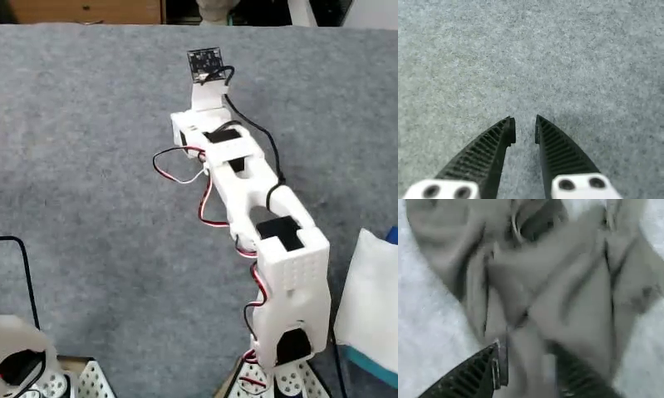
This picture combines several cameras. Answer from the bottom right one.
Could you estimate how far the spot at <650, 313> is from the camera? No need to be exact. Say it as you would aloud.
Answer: Twenty-two centimetres
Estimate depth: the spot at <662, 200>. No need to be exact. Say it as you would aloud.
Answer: Twenty-two centimetres
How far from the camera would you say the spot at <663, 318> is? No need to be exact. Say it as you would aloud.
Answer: Twenty-two centimetres
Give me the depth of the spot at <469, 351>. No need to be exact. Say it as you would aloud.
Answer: Twenty centimetres
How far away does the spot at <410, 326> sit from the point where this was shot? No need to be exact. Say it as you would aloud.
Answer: Twenty centimetres
